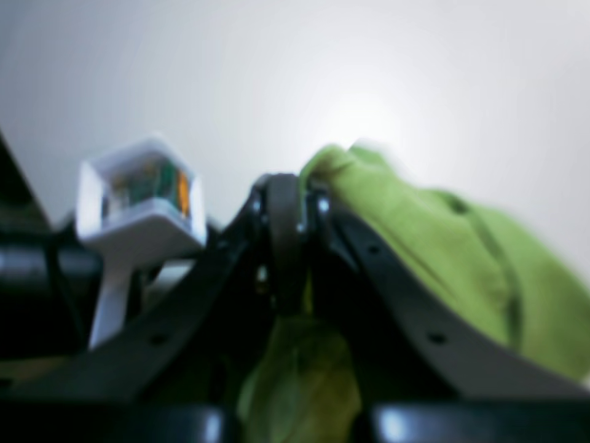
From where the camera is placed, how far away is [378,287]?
0.228 ft

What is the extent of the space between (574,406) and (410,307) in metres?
0.028

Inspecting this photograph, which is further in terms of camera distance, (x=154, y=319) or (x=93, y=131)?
(x=93, y=131)

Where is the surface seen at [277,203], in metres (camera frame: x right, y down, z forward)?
(-0.005, -0.005, 0.095)

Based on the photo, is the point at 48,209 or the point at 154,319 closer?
the point at 154,319

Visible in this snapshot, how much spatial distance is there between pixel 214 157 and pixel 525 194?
0.766 feet

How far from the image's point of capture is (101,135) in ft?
0.906

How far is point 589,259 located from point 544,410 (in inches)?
10.18

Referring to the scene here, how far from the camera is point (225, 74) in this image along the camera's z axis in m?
0.283

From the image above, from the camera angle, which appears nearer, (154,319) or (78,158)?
(154,319)

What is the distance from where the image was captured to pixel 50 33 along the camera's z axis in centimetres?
30.8

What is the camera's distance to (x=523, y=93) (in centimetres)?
26.3

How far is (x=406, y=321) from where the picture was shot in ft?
0.197

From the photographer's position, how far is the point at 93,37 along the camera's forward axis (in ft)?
0.995

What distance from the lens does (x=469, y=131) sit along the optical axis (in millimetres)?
256

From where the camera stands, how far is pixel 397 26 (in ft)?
0.936

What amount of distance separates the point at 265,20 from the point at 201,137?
0.399ft

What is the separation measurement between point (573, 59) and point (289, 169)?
0.823ft

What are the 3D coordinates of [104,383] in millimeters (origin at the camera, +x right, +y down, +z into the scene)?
(-27, 23, 49)

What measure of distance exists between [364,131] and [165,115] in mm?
161

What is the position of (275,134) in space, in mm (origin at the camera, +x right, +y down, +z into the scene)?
(-15, -68, 265)
